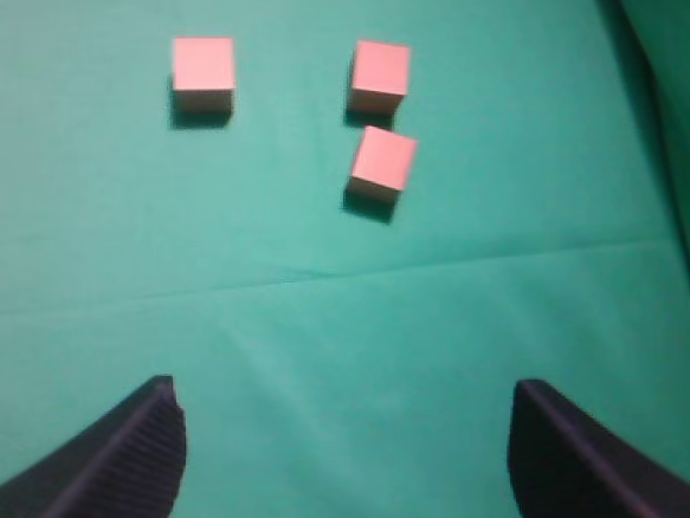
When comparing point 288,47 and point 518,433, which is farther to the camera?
point 288,47

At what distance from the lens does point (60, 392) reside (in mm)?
303

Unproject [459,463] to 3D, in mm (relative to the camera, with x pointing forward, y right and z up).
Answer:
(328, 64, -114)

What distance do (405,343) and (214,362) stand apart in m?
0.107

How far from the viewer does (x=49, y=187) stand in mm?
319

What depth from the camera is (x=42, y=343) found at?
305 mm

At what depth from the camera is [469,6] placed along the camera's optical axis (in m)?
0.378

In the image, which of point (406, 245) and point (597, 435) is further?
point (406, 245)

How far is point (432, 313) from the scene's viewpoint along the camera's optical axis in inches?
13.33

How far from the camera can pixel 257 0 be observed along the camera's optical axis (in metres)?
0.356

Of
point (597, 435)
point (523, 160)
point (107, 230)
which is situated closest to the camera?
point (597, 435)

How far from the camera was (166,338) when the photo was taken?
1.033 feet

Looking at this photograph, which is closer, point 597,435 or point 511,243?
point 597,435

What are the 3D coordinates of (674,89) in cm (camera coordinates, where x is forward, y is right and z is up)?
(36.3, 20.6, 10.7)

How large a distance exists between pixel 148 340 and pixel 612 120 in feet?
1.037

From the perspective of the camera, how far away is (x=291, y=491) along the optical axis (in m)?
0.313

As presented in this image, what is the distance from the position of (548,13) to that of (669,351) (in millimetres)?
232

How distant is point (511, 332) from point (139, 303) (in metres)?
0.212

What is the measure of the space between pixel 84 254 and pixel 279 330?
11.2 centimetres

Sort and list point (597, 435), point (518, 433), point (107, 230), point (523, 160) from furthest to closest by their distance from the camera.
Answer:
point (523, 160) → point (107, 230) → point (518, 433) → point (597, 435)

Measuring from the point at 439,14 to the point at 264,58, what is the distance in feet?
0.388

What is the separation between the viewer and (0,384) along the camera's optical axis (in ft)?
0.981

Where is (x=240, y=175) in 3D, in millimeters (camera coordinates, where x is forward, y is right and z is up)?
(335, -60, 48)
